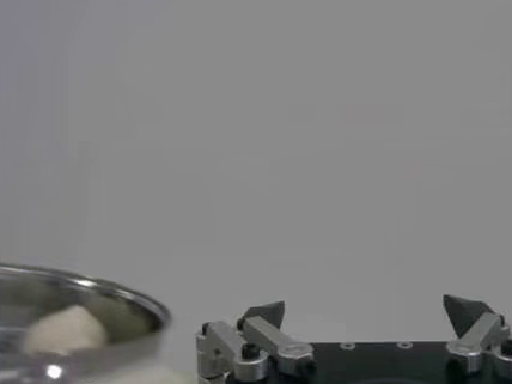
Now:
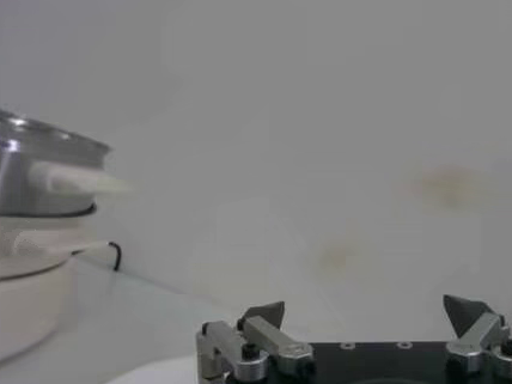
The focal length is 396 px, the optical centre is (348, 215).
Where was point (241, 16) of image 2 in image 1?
[309, 134]
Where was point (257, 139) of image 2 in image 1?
[334, 264]
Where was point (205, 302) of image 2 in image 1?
out of view
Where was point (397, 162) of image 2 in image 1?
[503, 280]
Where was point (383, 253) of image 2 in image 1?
out of view
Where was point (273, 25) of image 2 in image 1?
[343, 139]
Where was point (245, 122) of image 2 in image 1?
[320, 246]
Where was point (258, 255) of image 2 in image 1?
out of view
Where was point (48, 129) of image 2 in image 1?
[115, 290]
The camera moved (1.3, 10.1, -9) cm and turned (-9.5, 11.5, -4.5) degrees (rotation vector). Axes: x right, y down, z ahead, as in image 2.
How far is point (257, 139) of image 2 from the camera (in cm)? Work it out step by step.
Match in image 1: (334, 264)
Lens distortion: small
With the camera's turn undone = (334, 264) rotated by (9.5, -11.5, 4.5) degrees = (252, 194)
Shift in y = 194 - 139 = 55 px
Pixels from centre = 194 - 215 = -21 px
Depth = (focal length * move down - pixels from centre * move ahead) / shift = (396 * 10.1 - (-21) * (-9)) / 55 = (3999.6 - 189) / 55 = 3810.6 / 55 = 69.3 cm
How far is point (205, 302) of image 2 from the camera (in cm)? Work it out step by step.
Match in image 1: out of view, so can't triangulate
Depth by eye ≈ 67.9 cm
